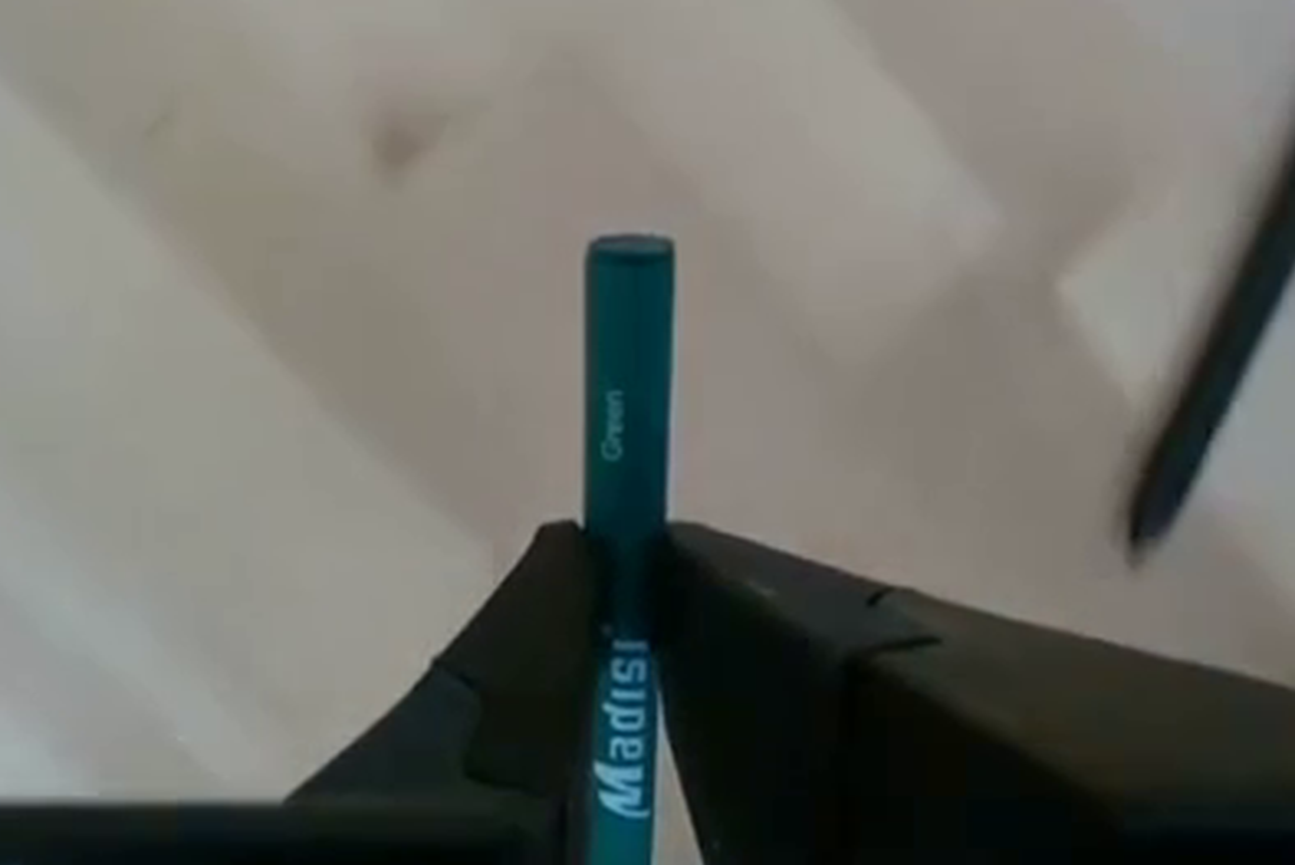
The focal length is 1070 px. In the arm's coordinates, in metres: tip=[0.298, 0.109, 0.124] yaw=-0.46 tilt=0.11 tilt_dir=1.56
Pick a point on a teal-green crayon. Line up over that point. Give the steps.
Teal-green crayon: pixel (629, 422)
Going straight down, the gripper lands at: (616, 313)
Offset right in the image ≈ -0.002 m
Offset up in the image ≈ 0.017 m (measured parallel to the ground, though from here the point appears below the landing spot)
Image right, in the arm's axes = (cos(yaw), sin(yaw)) = (cos(-0.46), sin(-0.46)) = (0.896, -0.444)
Image up, in the arm's axes = (-sin(yaw), cos(yaw)) = (0.444, 0.896)
Move = offset right × image right + offset up × image up = -0.002 × (0.896, -0.444) + 0.017 × (0.444, 0.896) = (0.006, 0.016) m
New position = tip + move = (0.298, 0.109) + (0.006, 0.016) = (0.304, 0.125) m
Distance to move = √(0.006² + 0.016²) = 0.017 m
Already lined up (within 0.02 m)? 0.017 < 0.02, so yes
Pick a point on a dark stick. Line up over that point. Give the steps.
Dark stick: pixel (1286, 241)
Going straight down, the gripper lands at: (616, 313)
Offset right in the image ≈ 0.150 m
Offset up in the image ≈ 0.017 m
Image right, in the arm's axes = (cos(yaw), sin(yaw)) = (cos(-0.46), sin(-0.46)) = (0.896, -0.444)
Image up, in the arm's axes = (-sin(yaw), cos(yaw)) = (0.444, 0.896)
Move = offset right × image right + offset up × image up = 0.150 × (0.896, -0.444) + 0.017 × (0.444, 0.896) = (0.142, -0.051) m
New position = tip + move = (0.298, 0.109) + (0.142, -0.051) = (0.440, 0.058) m
Distance to move = √(0.142² + (-0.051)²) = 0.151 m
Already lined up (within 0.02 m)? 0.151 ≥ 0.02, so no
